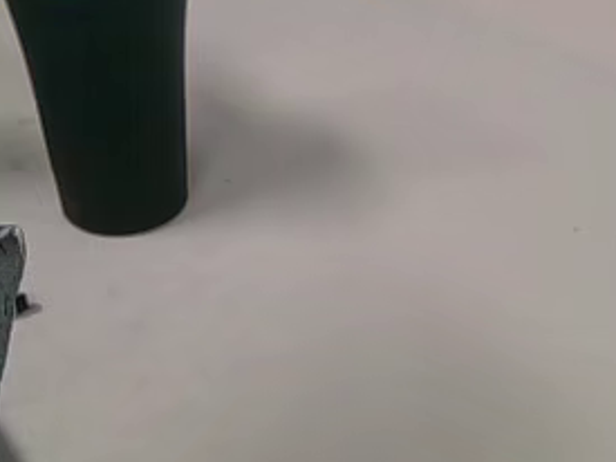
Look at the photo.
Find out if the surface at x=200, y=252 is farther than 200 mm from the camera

Yes.

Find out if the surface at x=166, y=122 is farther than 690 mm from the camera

No.

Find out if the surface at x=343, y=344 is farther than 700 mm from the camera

No.

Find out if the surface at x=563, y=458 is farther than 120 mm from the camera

Yes.

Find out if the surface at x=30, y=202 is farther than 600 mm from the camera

No.

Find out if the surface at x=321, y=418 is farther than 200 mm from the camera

Yes.

